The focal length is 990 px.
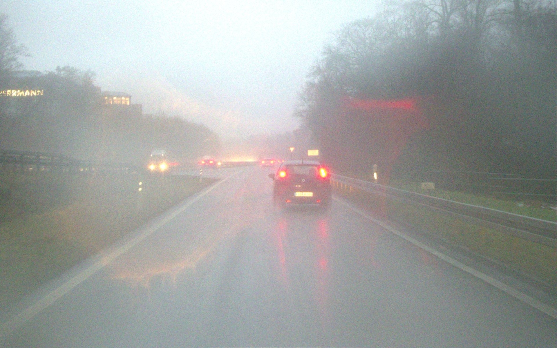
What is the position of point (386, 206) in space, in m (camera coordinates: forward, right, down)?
(30.09, 3.32, 1.09)

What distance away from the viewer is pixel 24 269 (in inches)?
528

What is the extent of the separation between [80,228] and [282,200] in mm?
8075

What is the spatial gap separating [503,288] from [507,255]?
9.67 feet

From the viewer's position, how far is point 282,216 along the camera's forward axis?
89.8ft

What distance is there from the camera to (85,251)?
636 inches

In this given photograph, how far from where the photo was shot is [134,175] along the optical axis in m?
27.2

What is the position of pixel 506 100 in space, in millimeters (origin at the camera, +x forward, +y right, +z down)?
(40972, 9496, -2870)

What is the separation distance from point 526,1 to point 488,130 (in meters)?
25.4

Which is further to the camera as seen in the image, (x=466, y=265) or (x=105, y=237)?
(x=105, y=237)

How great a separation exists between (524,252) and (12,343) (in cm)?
807

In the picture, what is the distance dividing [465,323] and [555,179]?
2960 cm

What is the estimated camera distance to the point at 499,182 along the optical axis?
4009 cm

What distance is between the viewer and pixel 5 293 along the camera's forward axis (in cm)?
1132

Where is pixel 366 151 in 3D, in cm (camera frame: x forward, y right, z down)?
(2999, 271, -57)

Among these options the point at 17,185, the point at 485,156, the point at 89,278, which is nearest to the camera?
the point at 89,278

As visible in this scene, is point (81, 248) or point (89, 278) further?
point (81, 248)

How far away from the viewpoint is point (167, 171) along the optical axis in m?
27.3

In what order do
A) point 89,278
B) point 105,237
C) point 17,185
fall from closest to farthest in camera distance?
point 89,278, point 105,237, point 17,185

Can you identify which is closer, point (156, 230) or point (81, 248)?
point (81, 248)

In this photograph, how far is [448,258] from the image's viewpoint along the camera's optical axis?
1562 centimetres

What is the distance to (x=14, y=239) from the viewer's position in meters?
18.4

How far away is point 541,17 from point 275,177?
19.8 meters
